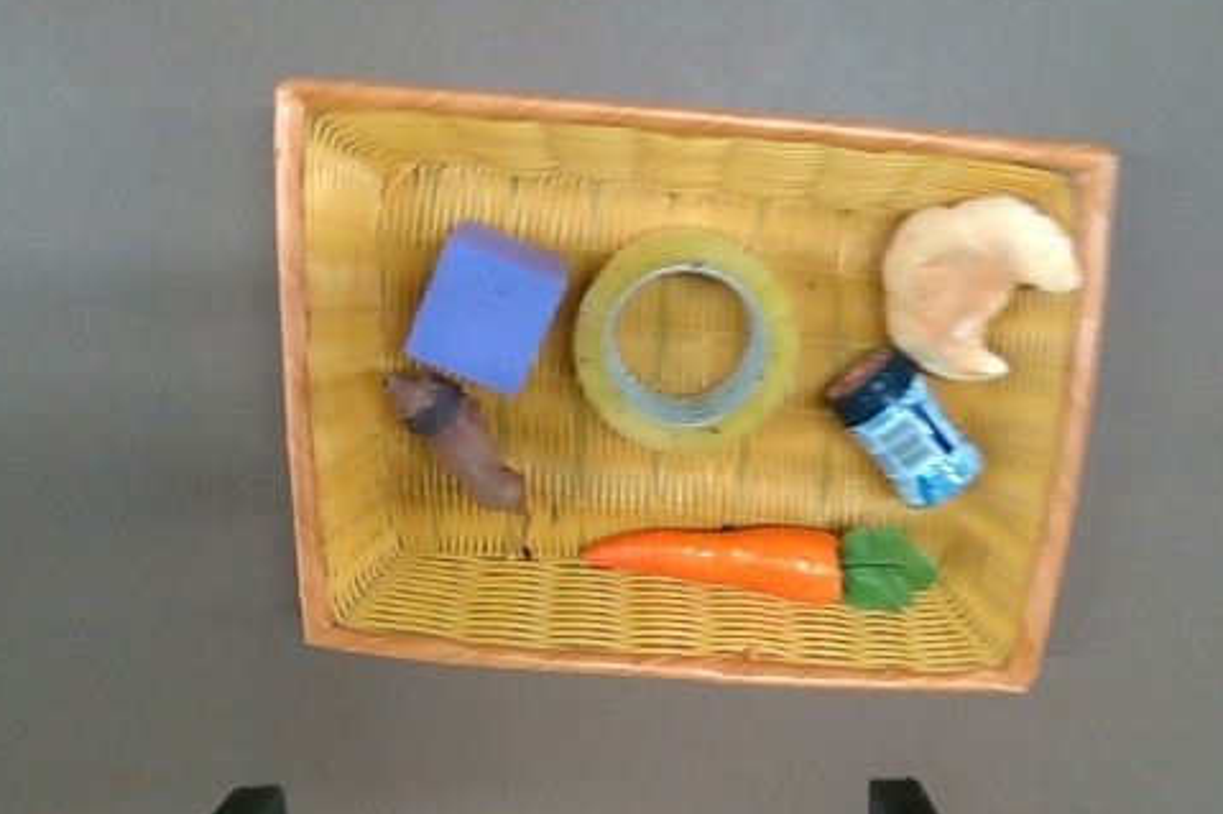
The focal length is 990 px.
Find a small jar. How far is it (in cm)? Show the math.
Position in the image: (882, 401)
Edges: (856, 363), (952, 496)
Apparent size = sqrt((952 - 856)**2 + (496 - 363)**2) = 164 px
Actual size ~ 8.6 cm
Depth = focal length * actual size / apparent size = 990 * 8.6 / 164 = 51.9 cm
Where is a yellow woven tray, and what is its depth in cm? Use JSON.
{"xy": [412, 575], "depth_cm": 55.1}
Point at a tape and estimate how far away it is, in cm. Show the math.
Position in the image: (667, 422)
Edges: (575, 340), (797, 340)
Apparent size = 797 - 575 = 222 px
Actual size ~ 11.1 cm
Depth = focal length * actual size / apparent size = 990 * 11.1 / 222 = 49.5 cm
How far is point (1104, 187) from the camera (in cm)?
46.6
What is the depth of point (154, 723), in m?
0.60
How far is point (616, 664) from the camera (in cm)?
52.3
